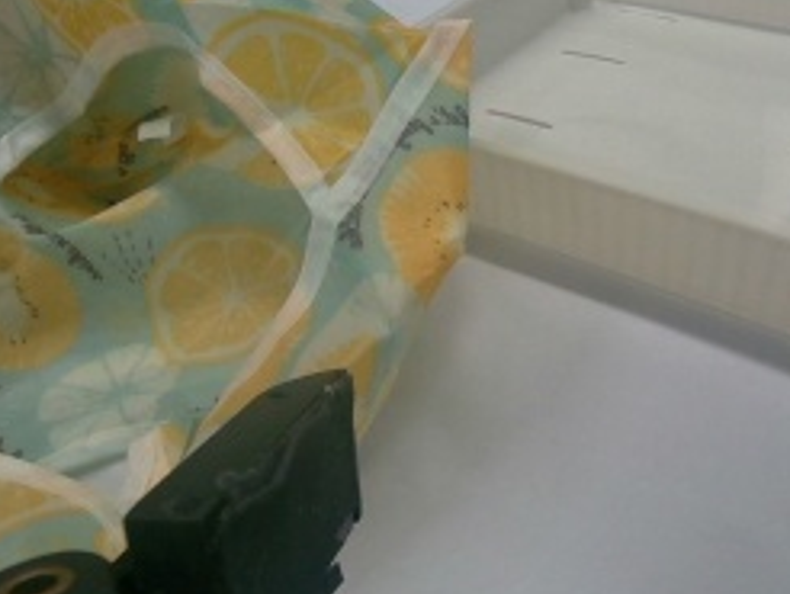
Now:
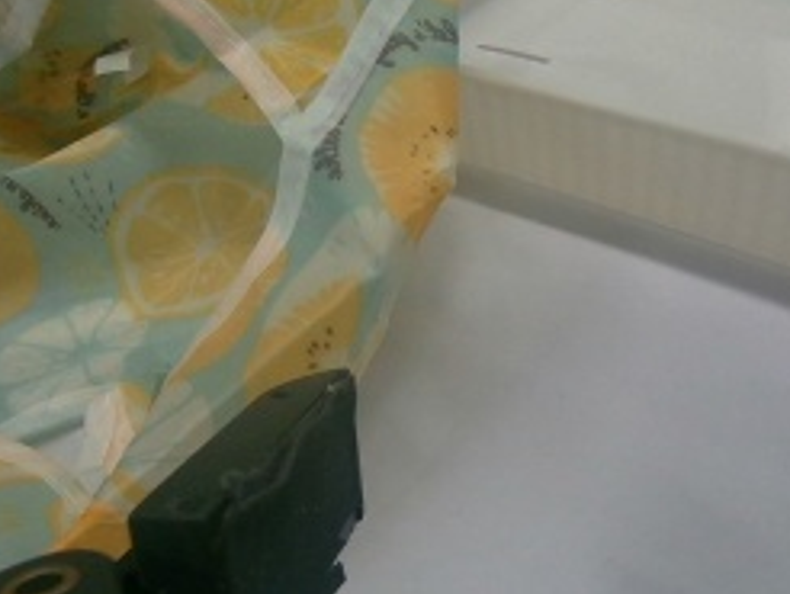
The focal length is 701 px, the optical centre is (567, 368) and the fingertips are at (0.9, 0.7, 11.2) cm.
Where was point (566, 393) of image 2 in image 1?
[563, 441]
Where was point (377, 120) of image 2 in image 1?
[395, 196]
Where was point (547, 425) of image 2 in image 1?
[543, 470]
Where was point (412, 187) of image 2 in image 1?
[424, 255]
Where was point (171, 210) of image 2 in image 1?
[203, 264]
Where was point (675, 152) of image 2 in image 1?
[666, 222]
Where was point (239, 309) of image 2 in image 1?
[268, 361]
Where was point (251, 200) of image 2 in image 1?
[276, 256]
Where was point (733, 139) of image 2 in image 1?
[720, 213]
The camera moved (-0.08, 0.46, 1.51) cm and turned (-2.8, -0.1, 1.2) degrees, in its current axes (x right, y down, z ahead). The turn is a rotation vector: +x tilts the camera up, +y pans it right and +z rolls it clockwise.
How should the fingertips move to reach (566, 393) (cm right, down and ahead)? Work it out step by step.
In image 1: (563, 441)
Lens distortion: small
With the camera's turn undone = (563, 441) rotated by (2.8, 0.1, -1.2) degrees = (565, 407)
Shift in y = 407 - 393 = 14 px
Pixels from centre = 407 - 368 = 39 px
Depth = (focal length · move down - pixels from centre · move ahead) / shift = (701 · 0.46 - 39 · 1.51) / 14 = (322.46 - 58.89) / 14 = 263.57 / 14 = 18.8 cm
Right of the camera = (x - centre x) · depth / focal length = (566 - 567) · 18.8 / 701 = 0.0 cm
Down from the camera = (y - centre y) · depth / focal length = (393 - 368) · 18.8 / 701 = 0.7 cm
From the fingertips = (right, down, depth) - fingertips = (0.0, 0.7, 18.8) - (0.9, 0.7, 11.2) = (-0.9, 0.0, 7.6) cm
Would closing now pinch that exact spot? no
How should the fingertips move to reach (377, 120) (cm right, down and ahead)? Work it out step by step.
In image 1: (395, 196)
Lens distortion: small
With the camera's turn undone = (395, 196) rotated by (2.8, 0.1, -1.2) degrees = (390, 163)
Shift in y = 163 - 120 = 43 px
Pixels from centre = 163 - 368 = -205 px
Depth = (focal length · move down - pixels from centre · move ahead) / shift = (701 · 0.46 - (-205) · 1.51) / 43 = (322.46 - (-309.55)) / 43 = 632.01 / 43 = 14.7 cm
Right of the camera = (x - centre x) · depth / focal length = (377 - 567) · 14.7 / 701 = -4.0 cm
Down from the camera = (y - centre y) · depth / focal length = (120 - 368) · 14.7 / 701 = -5.2 cm
From the fingertips = (right, down, depth) - fingertips = (-4.0, -5.2, 14.7) - (0.9, 0.7, 11.2) = (-4.9, -5.9, 3.5) cm
Would closing now pinch that exact spot? no
